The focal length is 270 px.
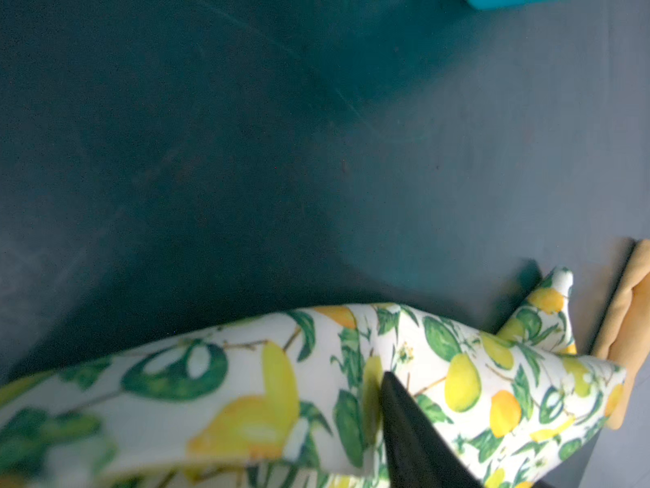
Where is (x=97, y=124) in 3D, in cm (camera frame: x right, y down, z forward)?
(-5.7, -2.8, 6.5)

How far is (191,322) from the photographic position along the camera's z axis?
0.087m

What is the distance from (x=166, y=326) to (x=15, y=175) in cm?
5.1

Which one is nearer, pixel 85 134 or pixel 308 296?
pixel 85 134

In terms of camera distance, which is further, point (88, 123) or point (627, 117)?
point (627, 117)

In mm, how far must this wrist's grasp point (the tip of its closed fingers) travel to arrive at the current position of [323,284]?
38

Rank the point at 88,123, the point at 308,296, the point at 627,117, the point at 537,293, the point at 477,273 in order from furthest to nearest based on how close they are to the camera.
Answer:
1. the point at 627,117
2. the point at 537,293
3. the point at 477,273
4. the point at 308,296
5. the point at 88,123

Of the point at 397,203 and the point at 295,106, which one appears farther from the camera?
the point at 397,203

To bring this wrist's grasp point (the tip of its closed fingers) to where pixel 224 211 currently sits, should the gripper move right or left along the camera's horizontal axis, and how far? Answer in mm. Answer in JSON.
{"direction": "left", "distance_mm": 26}

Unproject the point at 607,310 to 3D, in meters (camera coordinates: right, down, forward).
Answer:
(0.377, 0.082, 0.391)

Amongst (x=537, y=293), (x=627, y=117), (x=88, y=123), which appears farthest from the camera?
(x=627, y=117)

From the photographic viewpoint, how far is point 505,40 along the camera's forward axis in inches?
5.88

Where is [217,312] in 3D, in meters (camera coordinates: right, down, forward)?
(-0.036, 0.021, 0.091)

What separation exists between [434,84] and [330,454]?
13.8 cm

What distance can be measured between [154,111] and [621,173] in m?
0.430

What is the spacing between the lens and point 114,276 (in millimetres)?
73

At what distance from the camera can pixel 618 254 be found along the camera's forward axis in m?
0.365

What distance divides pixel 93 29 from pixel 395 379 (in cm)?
11.7

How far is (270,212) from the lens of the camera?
0.311ft

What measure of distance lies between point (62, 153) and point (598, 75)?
34.0 centimetres

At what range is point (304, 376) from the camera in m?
0.073

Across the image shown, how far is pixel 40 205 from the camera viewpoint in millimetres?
62

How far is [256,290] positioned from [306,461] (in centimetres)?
5.0

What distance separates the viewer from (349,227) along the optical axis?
0.115 meters

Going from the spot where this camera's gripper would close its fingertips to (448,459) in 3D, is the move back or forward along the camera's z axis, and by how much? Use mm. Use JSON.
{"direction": "back", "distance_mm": 35}

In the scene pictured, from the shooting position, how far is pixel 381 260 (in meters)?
0.130

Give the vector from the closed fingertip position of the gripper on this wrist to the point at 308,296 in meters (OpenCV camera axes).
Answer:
(-0.001, -0.029, 0.016)
